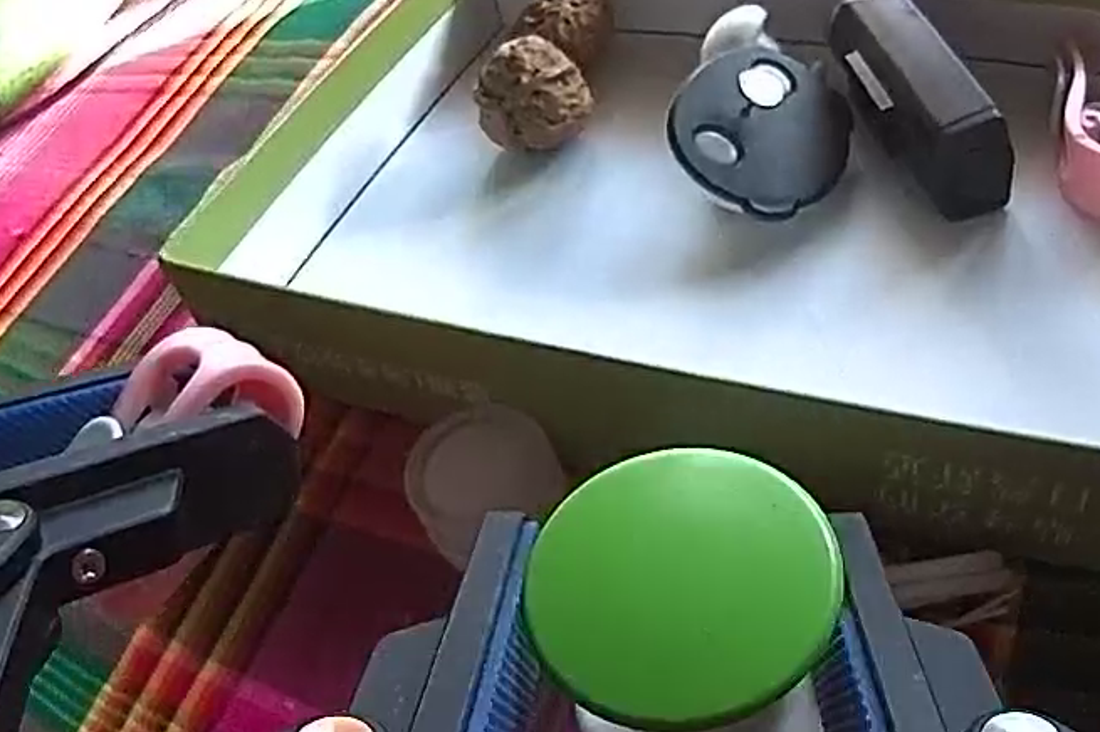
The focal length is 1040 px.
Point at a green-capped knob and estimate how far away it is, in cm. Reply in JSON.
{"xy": [684, 585], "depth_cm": 10.1}
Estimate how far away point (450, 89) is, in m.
0.29
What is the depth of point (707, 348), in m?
0.21
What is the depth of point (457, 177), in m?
0.26
